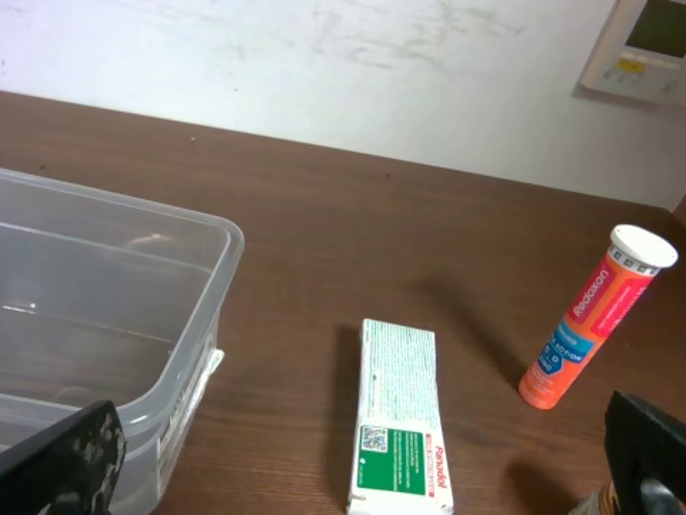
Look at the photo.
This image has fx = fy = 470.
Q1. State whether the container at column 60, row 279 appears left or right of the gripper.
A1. Left

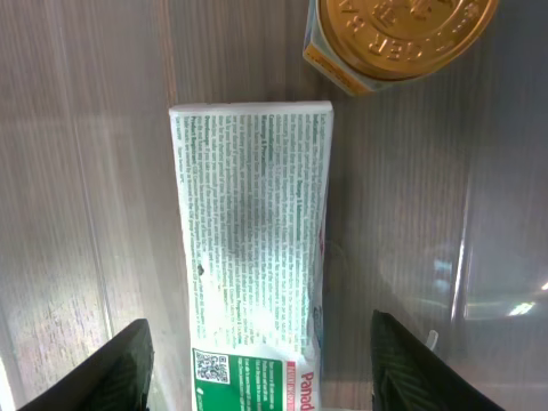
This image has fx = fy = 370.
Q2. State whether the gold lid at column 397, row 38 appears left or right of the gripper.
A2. Right

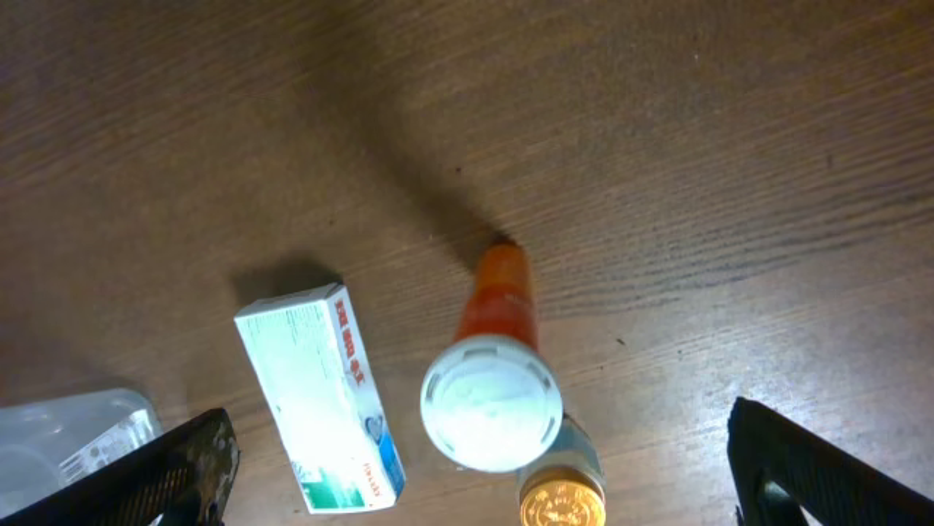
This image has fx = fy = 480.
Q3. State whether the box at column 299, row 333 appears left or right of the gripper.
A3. Left

